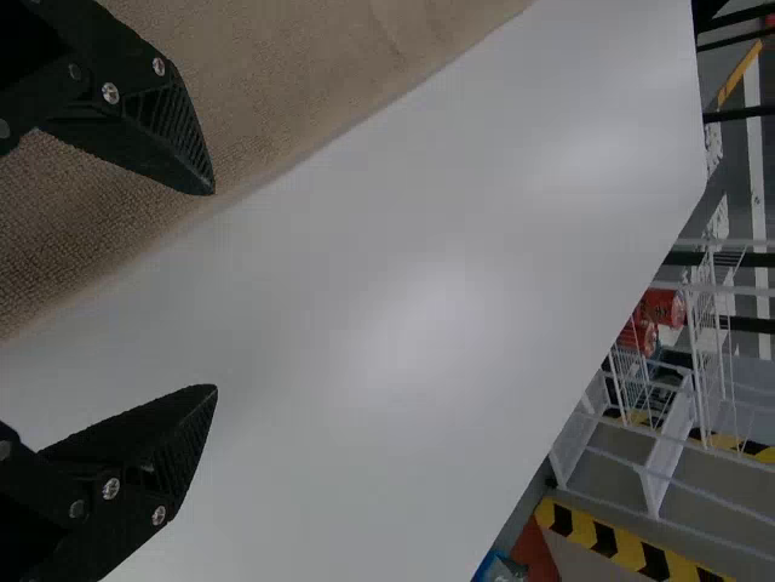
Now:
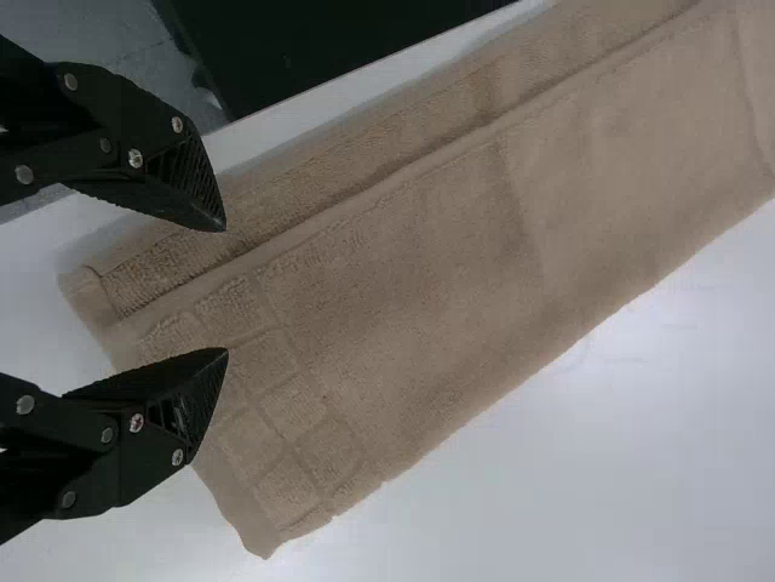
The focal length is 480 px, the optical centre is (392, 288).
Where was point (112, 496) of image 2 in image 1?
on the gripper
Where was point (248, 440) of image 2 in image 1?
out of view
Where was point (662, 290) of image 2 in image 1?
[305, 181]
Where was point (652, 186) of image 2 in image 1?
[242, 38]
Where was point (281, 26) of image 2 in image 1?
out of view
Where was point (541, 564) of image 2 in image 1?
[209, 552]
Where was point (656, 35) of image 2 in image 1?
out of view
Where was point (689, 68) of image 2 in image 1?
out of view
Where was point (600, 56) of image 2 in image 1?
out of view
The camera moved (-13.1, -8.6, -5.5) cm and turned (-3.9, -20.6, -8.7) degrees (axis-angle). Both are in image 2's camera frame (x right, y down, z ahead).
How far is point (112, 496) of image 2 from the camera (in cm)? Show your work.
Match in image 1: it moves with the camera, so can't triangulate
Depth ≈ 11.7 cm
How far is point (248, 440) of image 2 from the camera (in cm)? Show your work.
Match in image 1: out of view, so can't triangulate
Depth ≈ 22.7 cm
